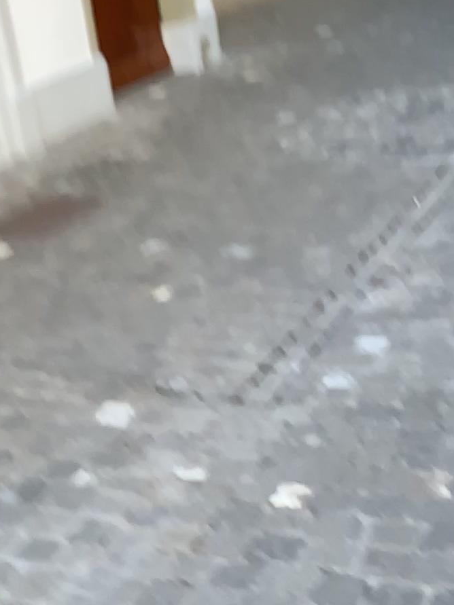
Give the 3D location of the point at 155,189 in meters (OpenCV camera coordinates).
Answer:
(-0.30, -0.47, 4.62)

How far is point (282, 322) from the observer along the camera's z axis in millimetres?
3224

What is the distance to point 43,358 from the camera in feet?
10.4

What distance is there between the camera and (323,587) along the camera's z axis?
201 cm

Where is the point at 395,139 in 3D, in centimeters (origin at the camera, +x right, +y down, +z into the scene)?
(72, -71, 489)

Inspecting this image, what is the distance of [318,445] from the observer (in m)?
2.53

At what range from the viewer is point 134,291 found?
358 centimetres

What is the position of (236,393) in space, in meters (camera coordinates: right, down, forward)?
(0.03, 0.24, 2.83)

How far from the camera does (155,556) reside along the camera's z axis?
219 centimetres

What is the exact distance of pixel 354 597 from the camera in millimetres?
1972

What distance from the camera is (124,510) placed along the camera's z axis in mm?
2368

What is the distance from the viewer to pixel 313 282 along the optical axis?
349 centimetres
